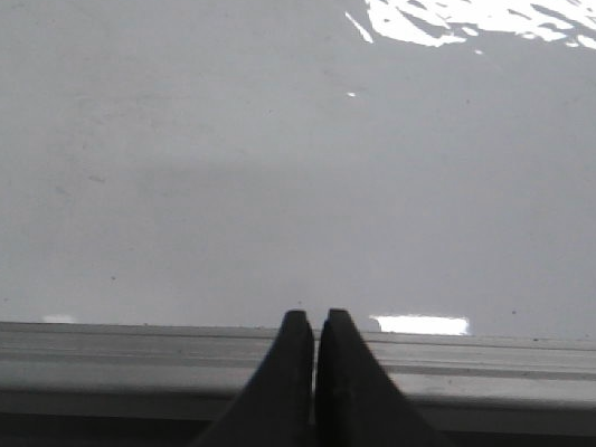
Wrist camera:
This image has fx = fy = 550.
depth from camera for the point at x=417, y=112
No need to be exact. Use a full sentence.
Looking through the camera, the point at x=417, y=112 is about 7 in away.
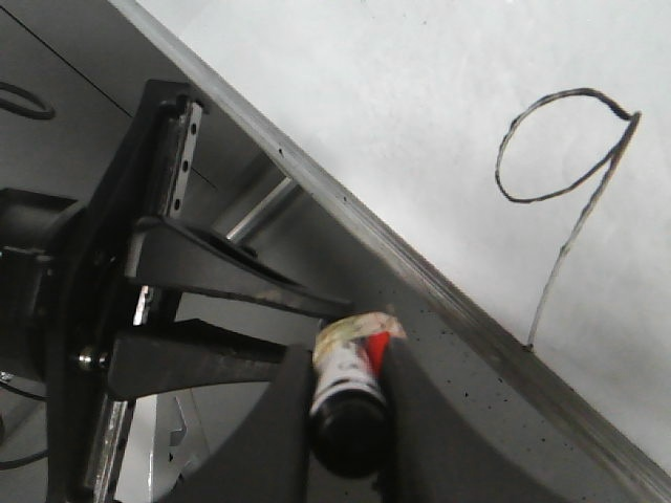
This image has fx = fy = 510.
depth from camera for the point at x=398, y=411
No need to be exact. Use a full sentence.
Looking through the camera, the point at x=398, y=411 is about 3 in away.
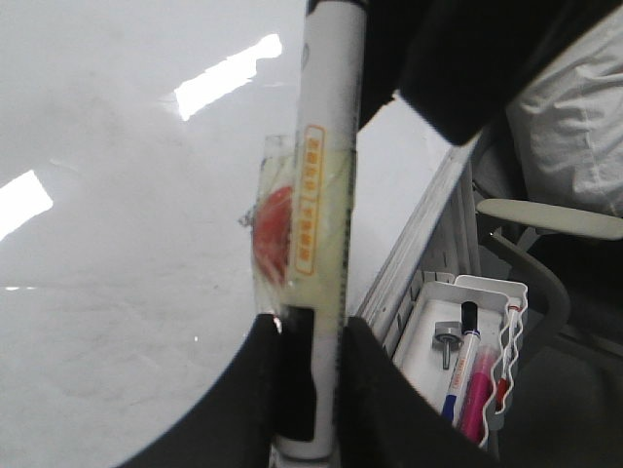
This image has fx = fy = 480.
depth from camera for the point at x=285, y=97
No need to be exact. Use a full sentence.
Looking through the camera, the point at x=285, y=97 is about 14 in away.
